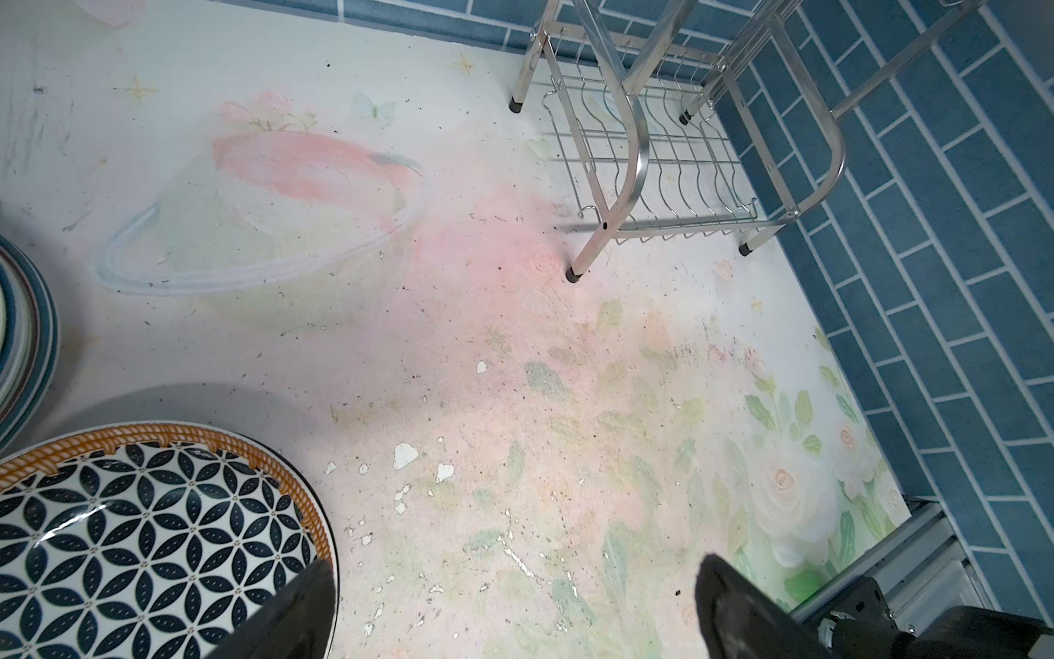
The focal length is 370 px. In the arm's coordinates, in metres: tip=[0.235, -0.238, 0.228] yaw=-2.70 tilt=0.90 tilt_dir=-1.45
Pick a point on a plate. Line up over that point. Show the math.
Plate: at (162, 523)
Going straight down, the gripper lands at: (410, 526)
Error right in the picture ≈ -0.150 m
Error up in the picture ≈ 0.004 m
Picture right, in the arm's axes = (cos(yaw), sin(yaw)) = (cos(-2.70), sin(-2.70)) = (-0.904, -0.427)
Picture up, in the arm's axes = (-sin(yaw), cos(yaw)) = (0.427, -0.904)
Move = error right · picture right + error up · picture up = -0.150 · (-0.904, -0.427) + 0.004 · (0.427, -0.904) = (0.137, 0.060) m
Target = tip + move = (0.235, -0.238) + (0.137, 0.060) = (0.372, -0.178) m
Distance to move = √(0.137² + 0.060²) = 0.150 m
Lined up to begin with (within 0.02 m)? 0.150 ≥ 0.02, so no
